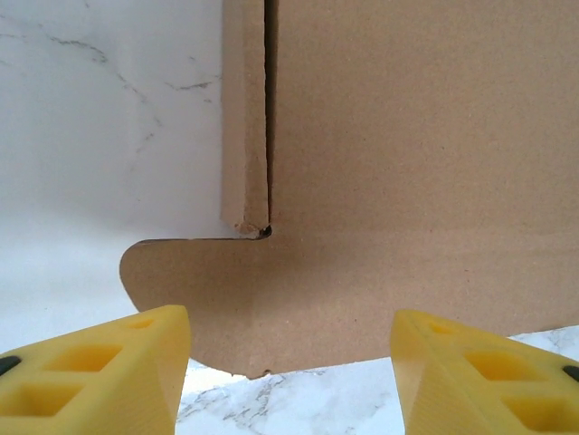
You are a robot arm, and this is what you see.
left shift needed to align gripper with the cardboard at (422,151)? No.
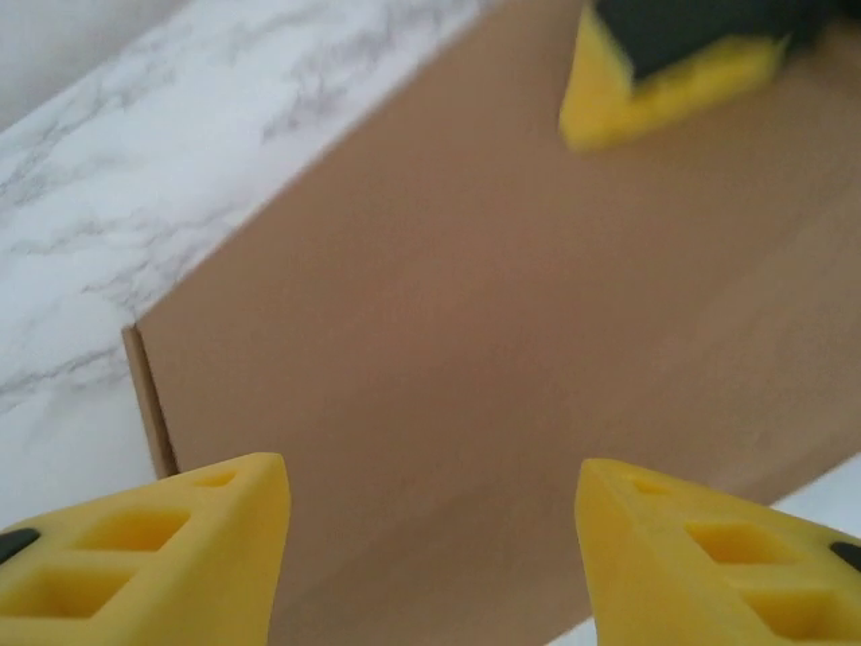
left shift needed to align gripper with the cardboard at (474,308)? No.
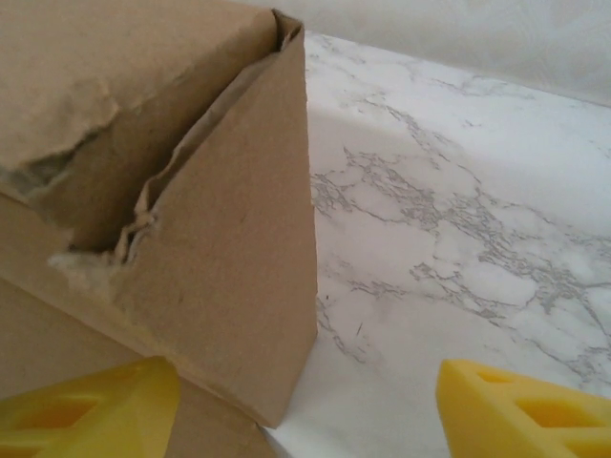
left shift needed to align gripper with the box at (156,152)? Yes.
